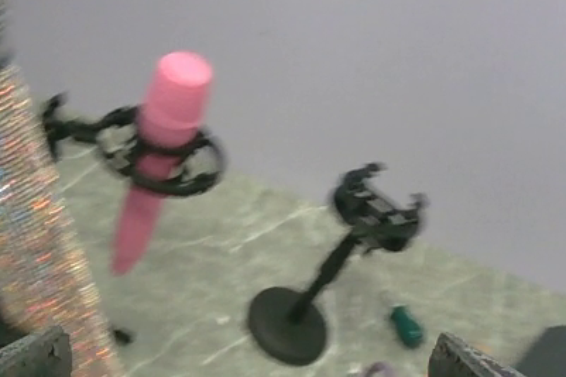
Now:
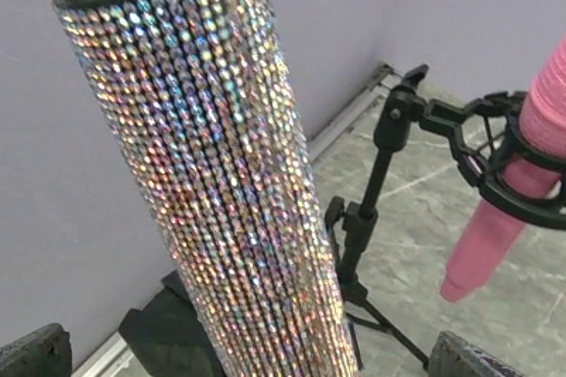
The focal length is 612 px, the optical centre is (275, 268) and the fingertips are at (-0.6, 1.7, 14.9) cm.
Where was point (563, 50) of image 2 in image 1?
[158, 77]
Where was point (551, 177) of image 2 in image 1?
[169, 163]
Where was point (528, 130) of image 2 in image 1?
[146, 134]
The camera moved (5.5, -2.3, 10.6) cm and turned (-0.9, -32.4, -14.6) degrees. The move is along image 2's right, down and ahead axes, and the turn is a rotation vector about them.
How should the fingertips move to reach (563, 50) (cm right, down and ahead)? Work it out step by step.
In image 1: (158, 77)
Lens distortion: small
Without the rotation = (158, 77) rotated by (0.9, 32.4, 14.6) degrees = (574, 73)
Parallax in y = 73 - 50 = 23 px
Pixels from centre = 73 - 268 = -195 px
Depth = (focal length · move down - pixels from centre · move ahead) / parallax = (612 · (-2.3) - (-195) · 10.6) / 23 = (-1407.6 - (-2067)) / 23 = 659.4 / 23 = 28.7 cm
Right of the camera ≈ 13.7 cm
Down from the camera ≈ -10.3 cm
Offset = (right, down, depth) - fingertips = (13.7, -10.3, 28.7) - (-0.6, 1.7, 14.9) = (14.3, -12.0, 13.8) cm
Between the fingers? no
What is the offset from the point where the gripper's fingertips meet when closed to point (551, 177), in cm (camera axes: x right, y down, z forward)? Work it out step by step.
In image 1: (169, 163)
Lens distortion: small, but the point shifts too little to triangulate reliably
Estimated depth ≈ 33.1 cm
Right of the camera ≈ 15.1 cm
Down from the camera ≈ -4.9 cm
Offset = (right, down, depth) - fingertips = (15.1, -4.9, 33.1) - (-0.6, 1.7, 14.9) = (15.7, -6.6, 18.2) cm
Between the fingers? no
